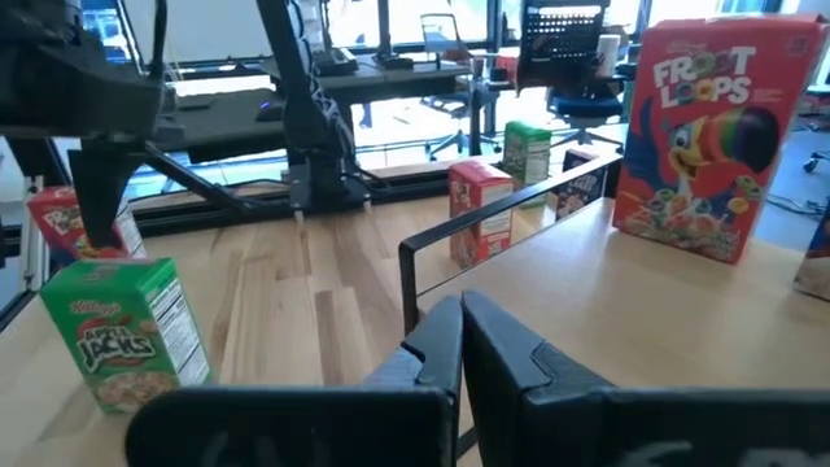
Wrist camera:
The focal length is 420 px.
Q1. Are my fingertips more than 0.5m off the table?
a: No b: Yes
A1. a

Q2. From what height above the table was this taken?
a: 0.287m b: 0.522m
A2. a

